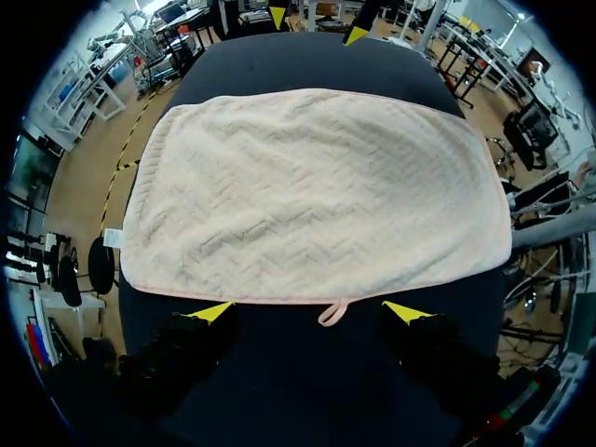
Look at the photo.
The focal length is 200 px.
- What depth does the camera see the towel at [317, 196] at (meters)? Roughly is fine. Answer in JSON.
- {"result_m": 0.23}
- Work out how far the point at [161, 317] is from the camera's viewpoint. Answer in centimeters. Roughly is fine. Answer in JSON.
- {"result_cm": 20}
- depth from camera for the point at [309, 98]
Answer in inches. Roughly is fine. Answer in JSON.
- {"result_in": 10}
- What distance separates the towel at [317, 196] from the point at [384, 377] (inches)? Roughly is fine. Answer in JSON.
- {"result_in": 10}
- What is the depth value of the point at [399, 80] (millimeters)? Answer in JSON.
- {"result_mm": 290}
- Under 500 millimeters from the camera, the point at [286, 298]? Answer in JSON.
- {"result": true}
